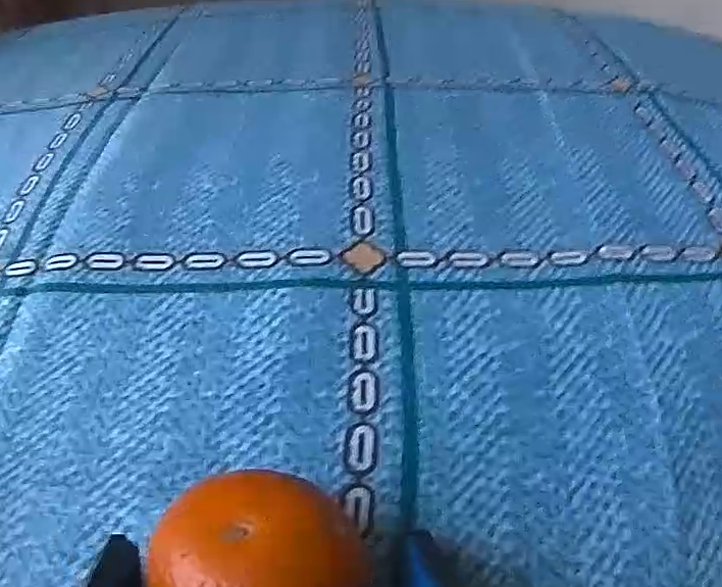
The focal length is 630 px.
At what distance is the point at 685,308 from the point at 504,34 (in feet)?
0.740

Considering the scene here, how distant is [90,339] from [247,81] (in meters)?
0.166

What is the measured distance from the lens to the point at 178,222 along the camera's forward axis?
20.2 centimetres

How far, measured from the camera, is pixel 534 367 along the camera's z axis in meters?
0.159

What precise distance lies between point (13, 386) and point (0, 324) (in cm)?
2.7

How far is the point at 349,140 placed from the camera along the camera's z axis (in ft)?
0.781

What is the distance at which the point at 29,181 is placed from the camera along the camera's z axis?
0.223 m

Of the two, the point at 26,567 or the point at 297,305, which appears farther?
the point at 297,305

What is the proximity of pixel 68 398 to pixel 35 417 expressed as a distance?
10 mm

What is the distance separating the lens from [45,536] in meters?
0.122

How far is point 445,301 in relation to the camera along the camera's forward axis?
0.177 m

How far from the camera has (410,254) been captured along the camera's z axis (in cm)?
19.0

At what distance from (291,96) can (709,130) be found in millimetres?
191

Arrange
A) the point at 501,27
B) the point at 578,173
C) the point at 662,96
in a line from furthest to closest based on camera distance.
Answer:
1. the point at 501,27
2. the point at 662,96
3. the point at 578,173

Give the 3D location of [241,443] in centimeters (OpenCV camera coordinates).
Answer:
(-2.8, 3.5, 14.3)

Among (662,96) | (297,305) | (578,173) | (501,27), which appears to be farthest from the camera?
(501,27)

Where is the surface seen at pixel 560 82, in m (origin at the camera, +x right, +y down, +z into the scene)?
(0.098, -0.104, 0.284)

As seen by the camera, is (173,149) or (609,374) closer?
(609,374)

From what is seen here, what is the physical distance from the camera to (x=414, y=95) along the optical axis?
26.8cm

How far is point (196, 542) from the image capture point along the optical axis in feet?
0.314

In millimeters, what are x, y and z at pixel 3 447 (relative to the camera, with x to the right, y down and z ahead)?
(-91, 38, 139)

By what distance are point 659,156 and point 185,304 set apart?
0.628ft

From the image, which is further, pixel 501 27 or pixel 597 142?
pixel 501 27
